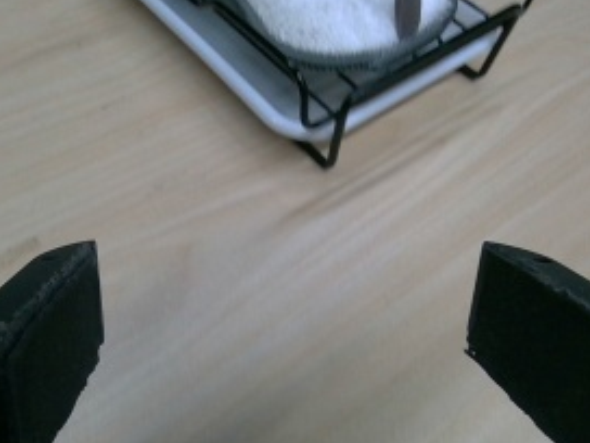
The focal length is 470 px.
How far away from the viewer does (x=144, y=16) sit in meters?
0.27

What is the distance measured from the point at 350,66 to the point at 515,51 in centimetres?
13.5

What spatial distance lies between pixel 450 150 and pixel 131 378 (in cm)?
17.4

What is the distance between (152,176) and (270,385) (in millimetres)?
104

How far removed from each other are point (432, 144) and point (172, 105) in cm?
12.8

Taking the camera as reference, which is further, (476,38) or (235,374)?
(476,38)

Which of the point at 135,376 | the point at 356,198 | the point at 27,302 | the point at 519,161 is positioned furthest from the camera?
the point at 519,161

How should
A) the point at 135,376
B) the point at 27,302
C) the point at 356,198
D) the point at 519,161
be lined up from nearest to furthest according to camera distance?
the point at 27,302
the point at 135,376
the point at 356,198
the point at 519,161

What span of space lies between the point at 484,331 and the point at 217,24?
0.21 metres

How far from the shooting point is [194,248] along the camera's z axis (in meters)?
0.19

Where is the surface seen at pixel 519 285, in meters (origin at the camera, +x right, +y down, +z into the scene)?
(0.040, 0.012, 0.089)

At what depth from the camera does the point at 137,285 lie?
17.6 cm

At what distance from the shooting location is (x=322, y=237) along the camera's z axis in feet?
0.65

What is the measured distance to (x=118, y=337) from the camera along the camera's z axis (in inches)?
6.46

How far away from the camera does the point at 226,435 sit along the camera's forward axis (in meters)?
0.15

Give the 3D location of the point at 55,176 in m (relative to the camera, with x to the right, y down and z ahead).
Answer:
(-0.106, -0.020, 0.199)

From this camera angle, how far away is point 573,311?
0.259 feet

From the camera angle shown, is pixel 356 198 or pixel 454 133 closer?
pixel 356 198

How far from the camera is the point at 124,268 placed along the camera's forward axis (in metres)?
0.18

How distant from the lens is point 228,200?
20.2cm

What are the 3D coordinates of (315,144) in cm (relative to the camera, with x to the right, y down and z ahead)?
(0.9, -3.6, 22.2)

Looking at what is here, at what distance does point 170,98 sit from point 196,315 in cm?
11.7
